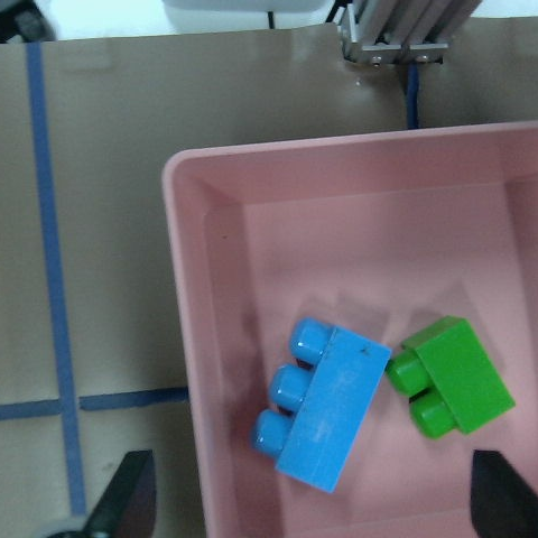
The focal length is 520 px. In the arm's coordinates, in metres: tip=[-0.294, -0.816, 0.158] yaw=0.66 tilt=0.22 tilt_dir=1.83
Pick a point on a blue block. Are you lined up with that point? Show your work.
Blue block: at (326, 397)
Spot straight below the gripper: (277, 390)
Error right in the image ~ 0.028 m
Error up in the image ~ -0.004 m
Image right, in the arm's axes = (cos(yaw), sin(yaw)) = (cos(0.66), sin(0.66)) = (0.790, 0.613)
Image up, in the arm's axes = (-sin(yaw), cos(yaw)) = (-0.613, 0.790)
Move = error right * image right + error up * image up = 0.028 * (0.790, 0.613) + (-0.004) * (-0.613, 0.790) = (0.025, 0.014) m
Goal = tip + move = (-0.294, -0.816) + (0.025, 0.014) = (-0.269, -0.802) m
Length of the move = sqrt(0.025**2 + 0.014**2) = 0.029 m
Lined up (within 0.02 m)? 0.029 >= 0.02, so no
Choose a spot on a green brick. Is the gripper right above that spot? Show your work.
Green brick: at (444, 370)
Spot straight below the gripper: (277, 390)
Error right in the image ~ 0.100 m
Error up in the image ~ 0.010 m
Image right, in the arm's axes = (cos(yaw), sin(yaw)) = (cos(0.66), sin(0.66)) = (0.790, 0.613)
Image up, in the arm's axes = (-sin(yaw), cos(yaw)) = (-0.613, 0.790)
Move = error right * image right + error up * image up = 0.100 * (0.790, 0.613) + 0.010 * (-0.613, 0.790) = (0.073, 0.069) m
Goal = tip + move = (-0.294, -0.816) + (0.073, 0.069) = (-0.221, -0.747) m
Length of the move = sqrt(0.073**2 + 0.069**2) = 0.100 m
Lined up (within 0.02 m)? 0.100 >= 0.02, so no
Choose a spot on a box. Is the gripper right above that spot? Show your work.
Box: at (495, 226)
Spot straight below the gripper: (277, 390)
Error right in the image ~ 0.153 m
Error up in the image ~ 0.103 m
Image right, in the arm's axes = (cos(yaw), sin(yaw)) = (cos(0.66), sin(0.66)) = (0.790, 0.613)
Image up, in the arm's axes = (-sin(yaw), cos(yaw)) = (-0.613, 0.790)
Move = error right * image right + error up * image up = 0.153 * (0.790, 0.613) + 0.103 * (-0.613, 0.790) = (0.058, 0.175) m
Goal = tip + move = (-0.294, -0.816) + (0.058, 0.175) = (-0.236, -0.641) m
Length of the move = sqrt(0.058**2 + 0.175**2) = 0.184 m
Lined up (within 0.02 m)? 0.184 >= 0.02, so no
